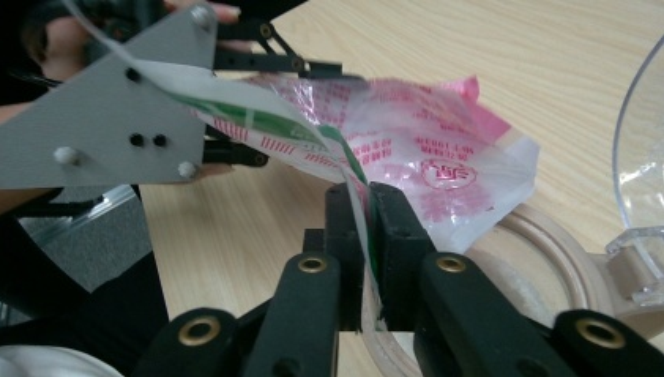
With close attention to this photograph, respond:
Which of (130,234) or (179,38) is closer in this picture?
(179,38)

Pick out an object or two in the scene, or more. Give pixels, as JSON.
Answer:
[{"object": "printed bag", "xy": [421, 149]}]

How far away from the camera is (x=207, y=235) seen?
0.273m

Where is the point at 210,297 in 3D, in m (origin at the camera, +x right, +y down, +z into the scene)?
(-0.085, 0.076, 0.240)

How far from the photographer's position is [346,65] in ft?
1.196

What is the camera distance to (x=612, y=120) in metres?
0.245

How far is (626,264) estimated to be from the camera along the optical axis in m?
0.102

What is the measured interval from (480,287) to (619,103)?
0.276 m

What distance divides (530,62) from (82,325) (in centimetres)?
50.3

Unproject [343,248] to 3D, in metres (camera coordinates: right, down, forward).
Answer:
(0.002, 0.014, 0.077)

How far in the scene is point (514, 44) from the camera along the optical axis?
31.8 cm

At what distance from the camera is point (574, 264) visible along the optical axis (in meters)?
0.110

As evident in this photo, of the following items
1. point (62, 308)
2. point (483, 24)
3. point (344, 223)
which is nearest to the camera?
point (344, 223)

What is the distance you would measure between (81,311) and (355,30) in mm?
438

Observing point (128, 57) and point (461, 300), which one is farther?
point (128, 57)

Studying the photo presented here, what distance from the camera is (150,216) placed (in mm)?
301

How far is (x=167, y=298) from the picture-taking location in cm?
24.7

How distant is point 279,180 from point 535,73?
0.774ft
